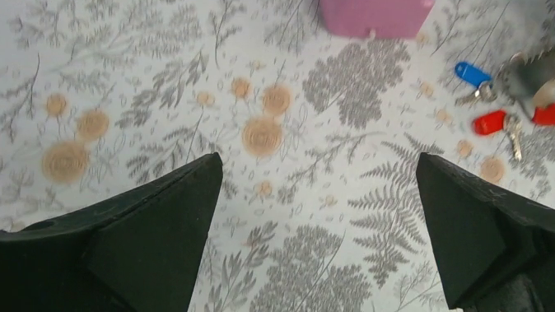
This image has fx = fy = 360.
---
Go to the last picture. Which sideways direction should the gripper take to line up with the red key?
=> right
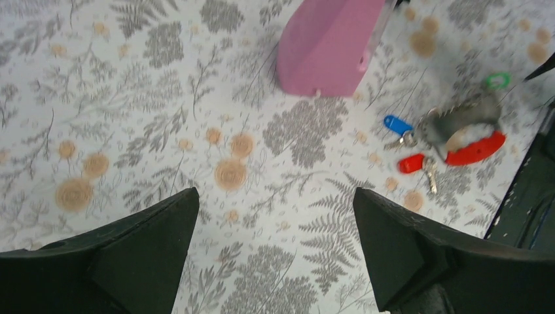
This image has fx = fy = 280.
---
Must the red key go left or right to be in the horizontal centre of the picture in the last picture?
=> left
